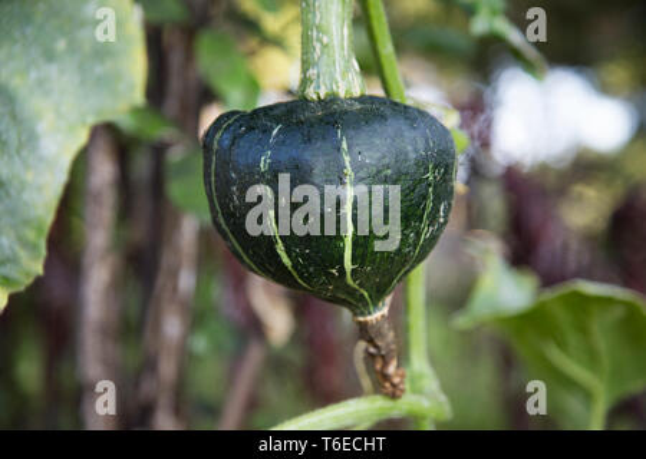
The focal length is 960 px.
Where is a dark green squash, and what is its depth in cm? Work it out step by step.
Position in the image: (330, 162)
Edges: (204, 174), (448, 205)
Size in pixels = √((448 − 204)² + (205 − 174)²) = 246 px
True size ≈ 9.3 cm
Distance from the camera = focal length × true size / size in pixels = 960 × 9.3 / 246 = 36.3 cm
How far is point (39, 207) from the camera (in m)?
0.42
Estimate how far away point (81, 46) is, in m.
0.45
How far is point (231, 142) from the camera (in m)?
0.37
